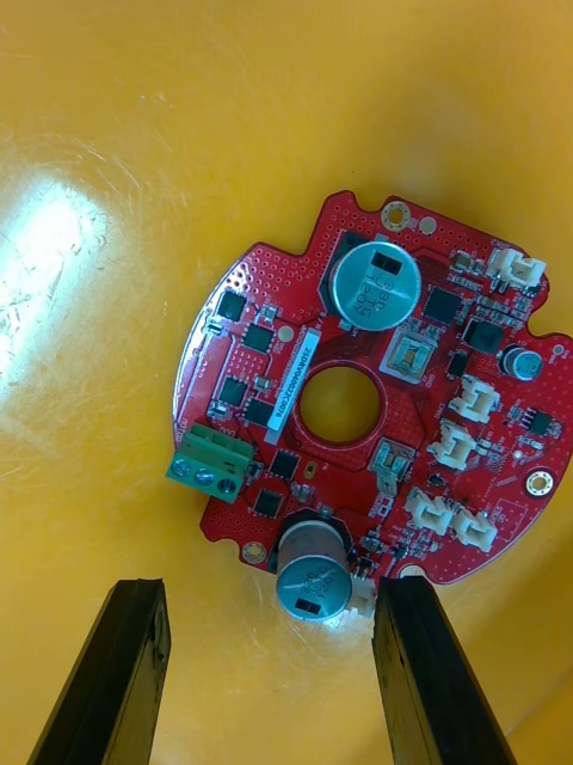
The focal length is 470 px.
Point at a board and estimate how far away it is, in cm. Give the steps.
Position in the image: (264, 360)
Edges: (239, 553), (517, 247)
Apparent size = sqrt((517 - 239)^2 + (553 - 247)^2) = 413 px
Physical size ≈ 9.1 cm
Depth = focal length * physical size / apparent size = 470 * 9.1 / 413 = 10.4 cm
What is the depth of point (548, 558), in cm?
13.4
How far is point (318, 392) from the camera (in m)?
0.11
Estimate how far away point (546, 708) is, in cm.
14.7
